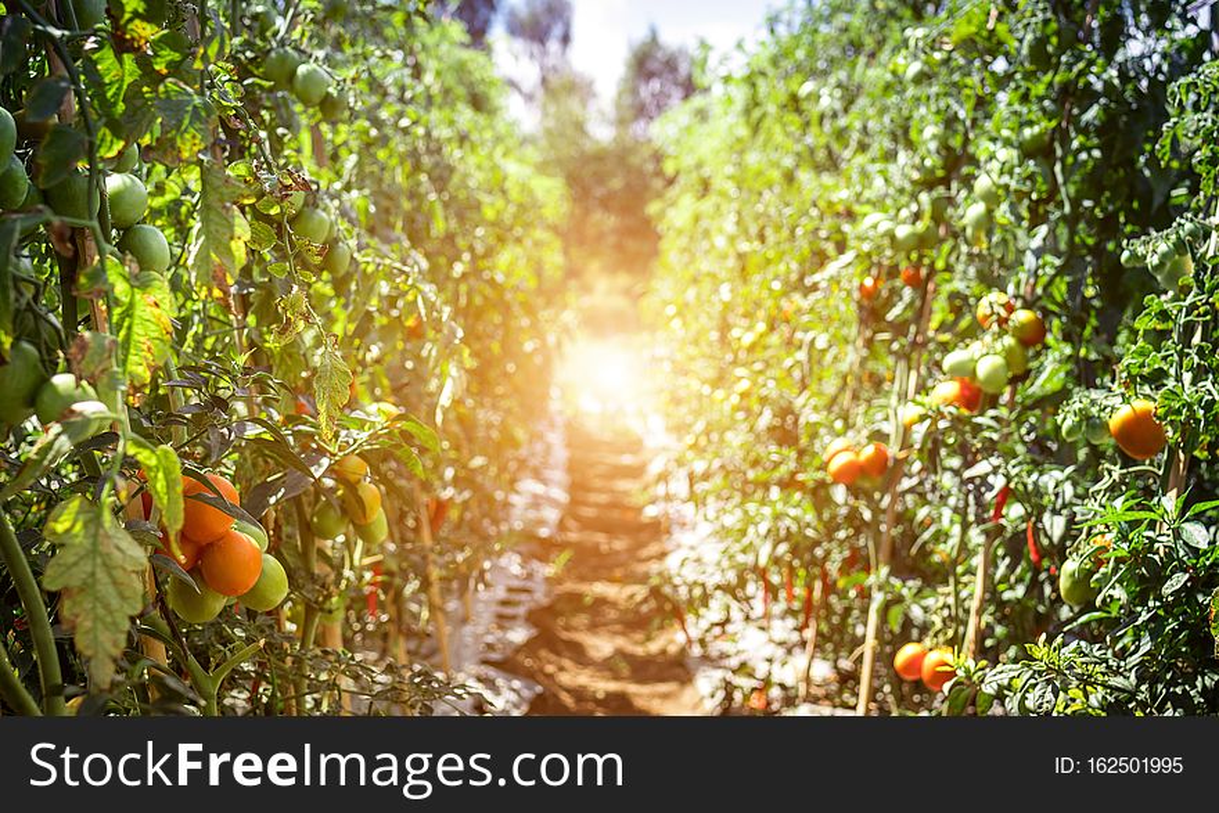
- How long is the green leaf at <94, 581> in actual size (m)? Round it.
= 0.2
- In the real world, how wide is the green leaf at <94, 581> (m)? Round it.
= 0.1
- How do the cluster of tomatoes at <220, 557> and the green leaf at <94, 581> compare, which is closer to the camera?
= green leaf
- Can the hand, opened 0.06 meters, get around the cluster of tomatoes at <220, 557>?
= no
